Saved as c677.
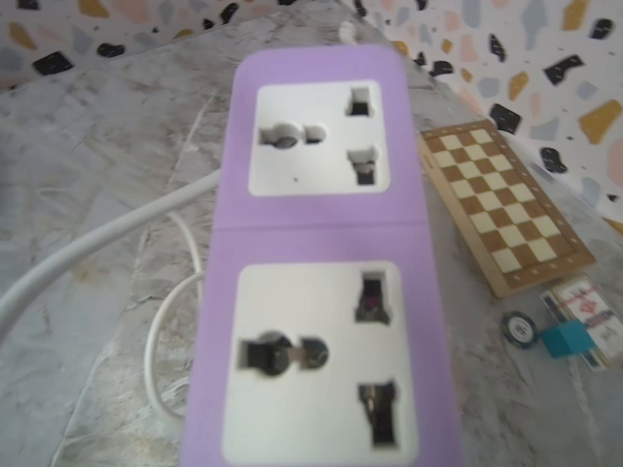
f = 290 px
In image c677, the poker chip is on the right.
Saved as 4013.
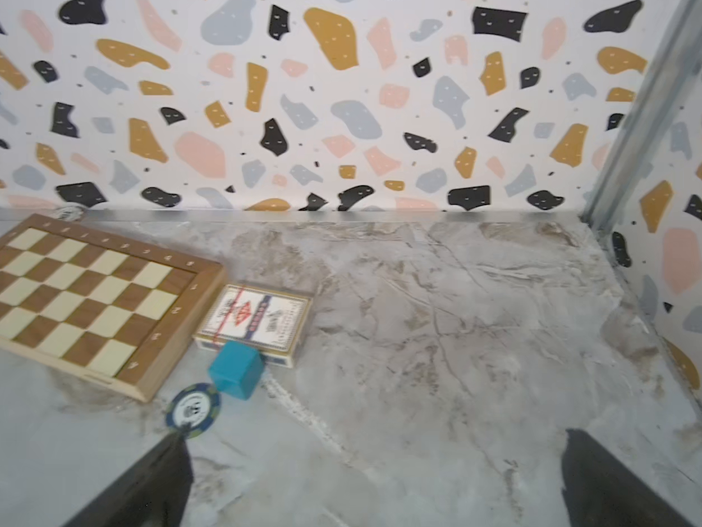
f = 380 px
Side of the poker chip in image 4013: left.
